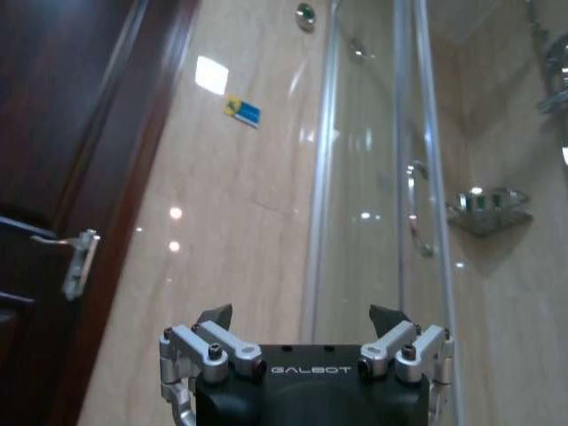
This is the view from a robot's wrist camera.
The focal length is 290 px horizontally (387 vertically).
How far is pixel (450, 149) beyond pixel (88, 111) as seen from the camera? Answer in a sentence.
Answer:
That's about 537 millimeters.
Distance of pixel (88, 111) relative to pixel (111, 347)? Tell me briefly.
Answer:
Somewhere around 564 millimeters.
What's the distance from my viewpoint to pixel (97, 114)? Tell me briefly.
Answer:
906 millimeters or so.
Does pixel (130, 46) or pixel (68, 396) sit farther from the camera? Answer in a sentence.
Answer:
Pixel (130, 46) is deeper.
